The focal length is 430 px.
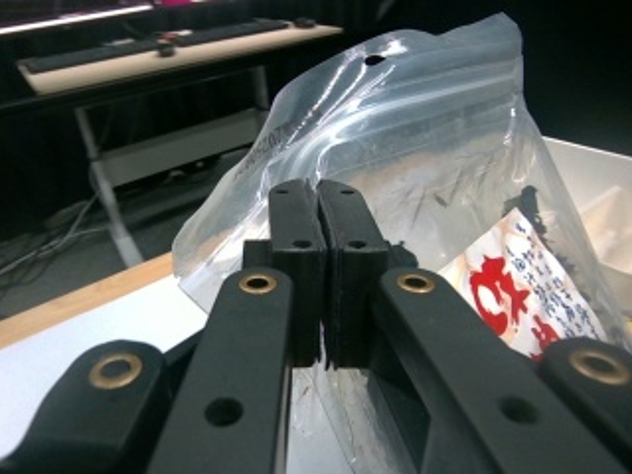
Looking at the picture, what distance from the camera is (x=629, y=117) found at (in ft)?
2.89

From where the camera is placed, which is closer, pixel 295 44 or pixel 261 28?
pixel 295 44

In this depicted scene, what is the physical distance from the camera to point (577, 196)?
51.2 centimetres

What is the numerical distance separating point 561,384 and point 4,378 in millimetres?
460

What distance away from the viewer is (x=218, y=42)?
1.45 meters

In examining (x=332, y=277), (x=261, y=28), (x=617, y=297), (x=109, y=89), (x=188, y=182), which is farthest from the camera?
(x=188, y=182)

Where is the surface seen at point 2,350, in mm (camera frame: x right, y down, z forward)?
(-312, 113, 402)

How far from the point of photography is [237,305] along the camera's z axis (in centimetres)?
6.9

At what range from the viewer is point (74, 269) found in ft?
5.35

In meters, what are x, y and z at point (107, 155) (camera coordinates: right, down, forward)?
(-0.820, -0.322, 1.624)

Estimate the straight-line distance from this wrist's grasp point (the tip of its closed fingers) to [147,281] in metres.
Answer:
0.44

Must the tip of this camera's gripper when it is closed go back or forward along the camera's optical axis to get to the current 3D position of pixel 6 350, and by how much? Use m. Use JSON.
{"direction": "forward", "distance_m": 0.294}

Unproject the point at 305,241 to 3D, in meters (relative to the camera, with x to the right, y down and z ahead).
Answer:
(-0.002, 0.001, 0.085)

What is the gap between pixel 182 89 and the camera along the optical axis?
1974 millimetres

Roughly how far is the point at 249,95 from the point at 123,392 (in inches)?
78.90

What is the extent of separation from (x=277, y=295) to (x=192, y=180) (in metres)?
2.30

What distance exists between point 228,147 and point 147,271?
1.52 meters

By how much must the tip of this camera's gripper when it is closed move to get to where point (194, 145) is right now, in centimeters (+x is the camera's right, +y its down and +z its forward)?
(-53.2, -39.8, 173.9)

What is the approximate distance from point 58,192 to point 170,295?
181.3 cm

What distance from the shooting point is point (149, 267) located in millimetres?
525

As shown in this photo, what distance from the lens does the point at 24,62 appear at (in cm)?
132.5

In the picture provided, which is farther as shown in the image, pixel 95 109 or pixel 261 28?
pixel 95 109

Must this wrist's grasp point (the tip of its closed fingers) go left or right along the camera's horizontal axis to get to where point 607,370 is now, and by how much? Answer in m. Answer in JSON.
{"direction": "right", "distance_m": 0.044}

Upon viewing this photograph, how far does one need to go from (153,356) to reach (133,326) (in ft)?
1.32

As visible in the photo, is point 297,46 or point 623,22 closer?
point 623,22

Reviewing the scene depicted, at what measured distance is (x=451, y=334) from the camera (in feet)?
0.21

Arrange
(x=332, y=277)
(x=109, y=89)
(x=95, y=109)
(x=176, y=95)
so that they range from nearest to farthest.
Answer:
(x=332, y=277) → (x=109, y=89) → (x=95, y=109) → (x=176, y=95)
